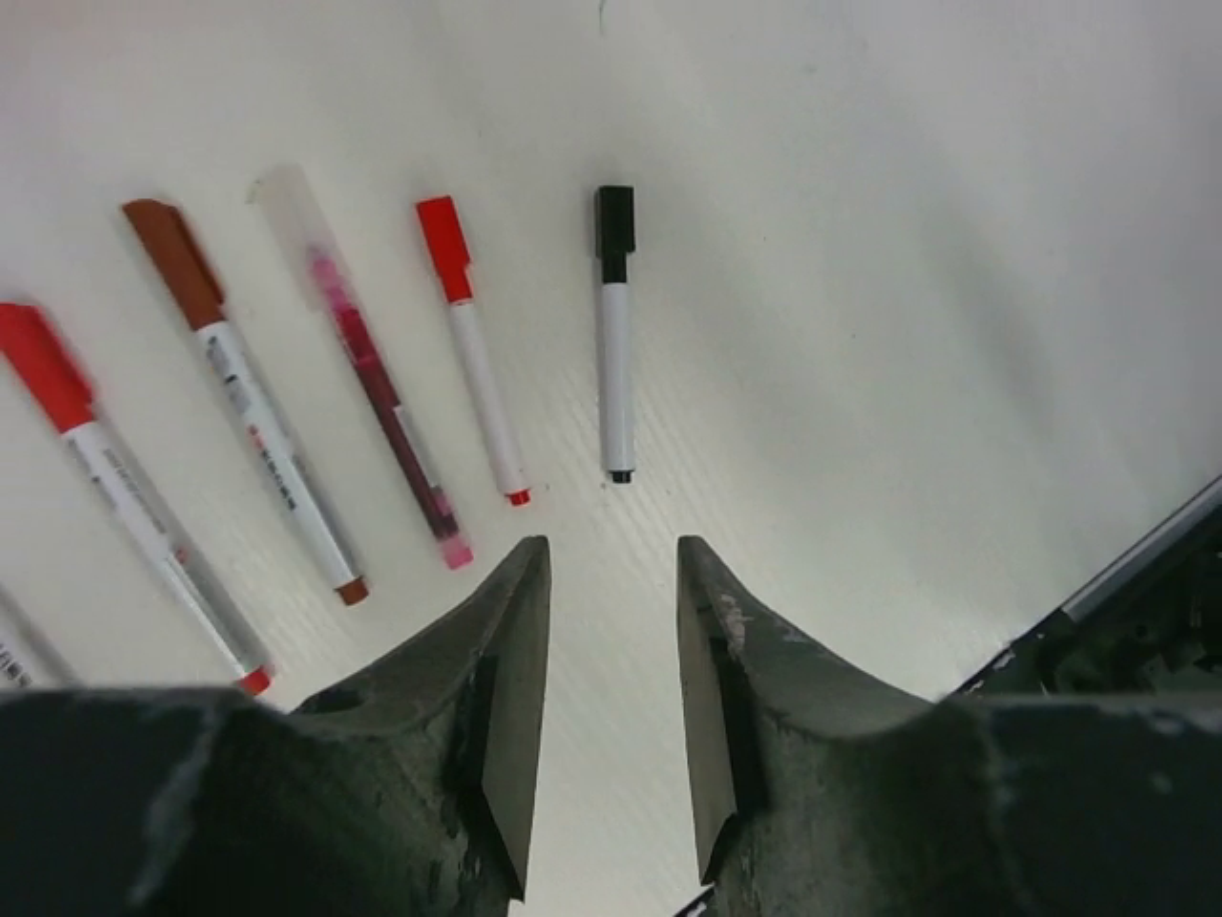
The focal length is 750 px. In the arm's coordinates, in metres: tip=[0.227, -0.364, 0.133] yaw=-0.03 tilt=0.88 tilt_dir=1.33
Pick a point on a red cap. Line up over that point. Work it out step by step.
Red cap: at (31, 344)
Going straight down, the gripper lands at: (530, 504)
Error right in the image ≈ -0.149 m
Error up in the image ≈ 0.053 m
Image right, in the arm's axes = (cos(yaw), sin(yaw)) = (cos(-0.03), sin(-0.03)) = (1.000, -0.030)
Image up, in the arm's axes = (-sin(yaw), cos(yaw)) = (0.030, 1.000)
Move = error right * image right + error up * image up = -0.149 * (1.000, -0.030) + 0.053 * (0.030, 1.000) = (-0.147, 0.057) m
Goal = tip + move = (0.227, -0.364) + (-0.147, 0.057) = (0.080, -0.307) m
Length of the move = sqrt((-0.147)^2 + 0.057^2) = 0.158 m
Lined up before moving (within 0.02 m)? 0.158 >= 0.02, so no
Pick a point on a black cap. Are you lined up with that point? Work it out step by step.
Black cap: at (613, 201)
Going straight down, the gripper lands at: (530, 504)
Error right in the image ≈ 0.028 m
Error up in the image ≈ 0.105 m
Image right, in the arm's axes = (cos(yaw), sin(yaw)) = (cos(-0.03), sin(-0.03)) = (1.000, -0.030)
Image up, in the arm's axes = (-sin(yaw), cos(yaw)) = (0.030, 1.000)
Move = error right * image right + error up * image up = 0.028 * (1.000, -0.030) + 0.105 * (0.030, 1.000) = (0.031, 0.104) m
Goal = tip + move = (0.227, -0.364) + (0.031, 0.104) = (0.258, -0.260) m
Length of the move = sqrt(0.031^2 + 0.104^2) = 0.109 m
Lined up (within 0.02 m)? 0.109 >= 0.02, so no
